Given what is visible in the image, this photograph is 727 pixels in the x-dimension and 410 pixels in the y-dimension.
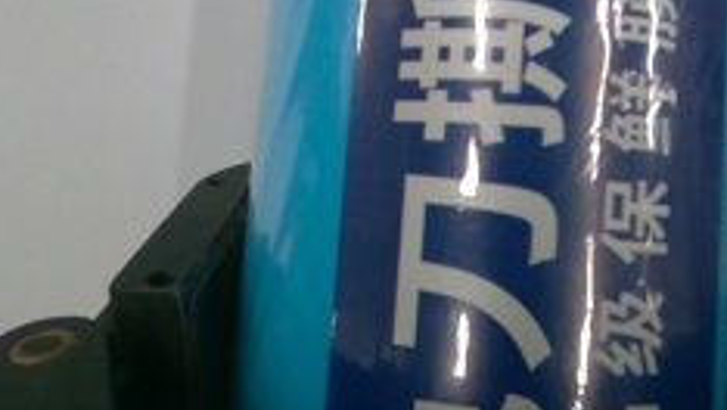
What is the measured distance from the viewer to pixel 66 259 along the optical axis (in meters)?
0.123

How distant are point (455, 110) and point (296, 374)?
0.91 inches

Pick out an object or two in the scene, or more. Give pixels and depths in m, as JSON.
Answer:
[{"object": "roll", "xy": [514, 169], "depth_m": 0.045}]

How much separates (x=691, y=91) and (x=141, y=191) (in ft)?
0.317

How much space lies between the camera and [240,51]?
0.118 m

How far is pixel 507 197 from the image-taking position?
0.149ft

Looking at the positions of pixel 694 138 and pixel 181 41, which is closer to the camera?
pixel 694 138

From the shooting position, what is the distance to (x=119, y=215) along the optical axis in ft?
0.397

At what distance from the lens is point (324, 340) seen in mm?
50

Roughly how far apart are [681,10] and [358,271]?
30 mm

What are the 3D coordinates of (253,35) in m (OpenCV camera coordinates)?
(-0.019, -0.029, 0.117)

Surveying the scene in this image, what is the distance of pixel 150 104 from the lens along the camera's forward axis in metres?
0.120

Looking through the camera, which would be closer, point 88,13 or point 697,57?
point 697,57

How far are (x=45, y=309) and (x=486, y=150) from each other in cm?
10.3

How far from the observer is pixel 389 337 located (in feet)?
0.155

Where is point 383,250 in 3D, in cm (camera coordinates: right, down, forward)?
(0.2, 0.3, 4.8)

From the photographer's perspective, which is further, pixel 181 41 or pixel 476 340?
pixel 181 41

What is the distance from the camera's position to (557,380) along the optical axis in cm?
4.5
